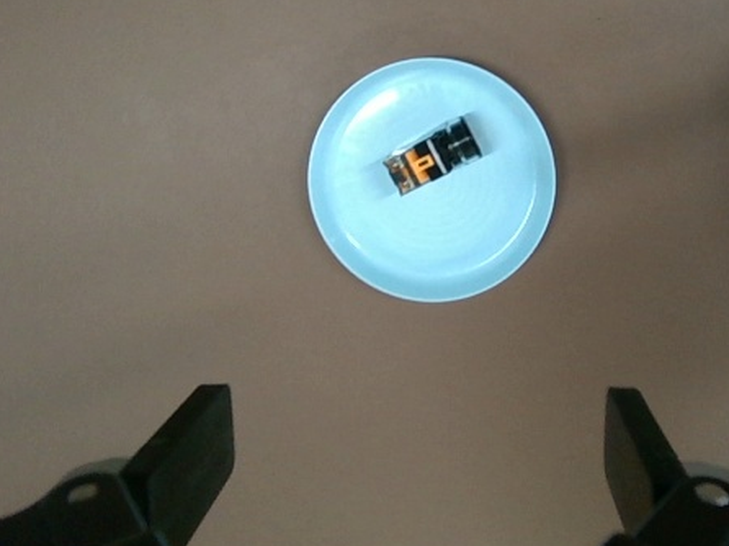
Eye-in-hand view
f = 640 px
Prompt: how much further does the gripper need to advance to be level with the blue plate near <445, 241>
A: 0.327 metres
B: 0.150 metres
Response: A

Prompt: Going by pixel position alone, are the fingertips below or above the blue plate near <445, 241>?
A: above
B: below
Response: B

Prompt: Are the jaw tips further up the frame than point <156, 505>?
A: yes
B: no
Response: A

